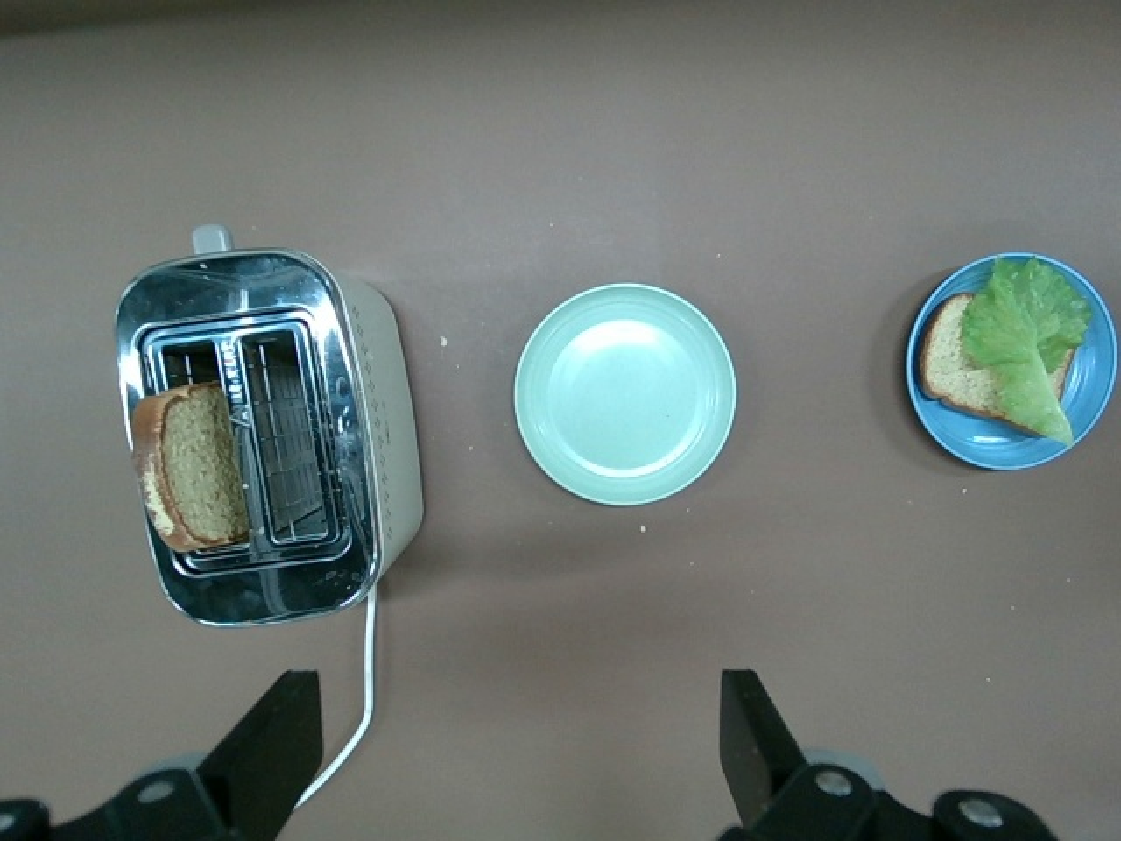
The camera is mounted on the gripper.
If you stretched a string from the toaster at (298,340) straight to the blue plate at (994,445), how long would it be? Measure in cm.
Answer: 61.1 cm
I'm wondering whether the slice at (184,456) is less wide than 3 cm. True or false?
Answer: false
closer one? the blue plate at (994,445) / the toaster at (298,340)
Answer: I'd say the toaster.
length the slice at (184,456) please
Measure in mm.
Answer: Approximately 99 mm.
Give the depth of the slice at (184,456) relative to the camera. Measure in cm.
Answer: Approximately 41.7 cm.
